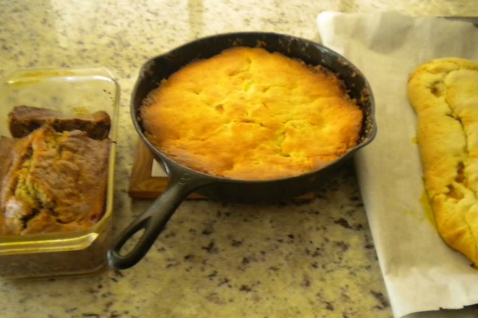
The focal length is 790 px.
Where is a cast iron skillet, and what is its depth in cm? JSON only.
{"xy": [222, 184], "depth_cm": 77.7}
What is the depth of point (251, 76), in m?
0.925
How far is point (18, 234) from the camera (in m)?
0.763
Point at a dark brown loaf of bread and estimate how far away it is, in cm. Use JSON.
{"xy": [57, 121], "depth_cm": 86.1}
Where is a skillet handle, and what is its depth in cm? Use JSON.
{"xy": [152, 221], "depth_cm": 75.4}
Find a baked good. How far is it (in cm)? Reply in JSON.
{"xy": [253, 115], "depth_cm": 87.9}
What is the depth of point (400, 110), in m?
0.972
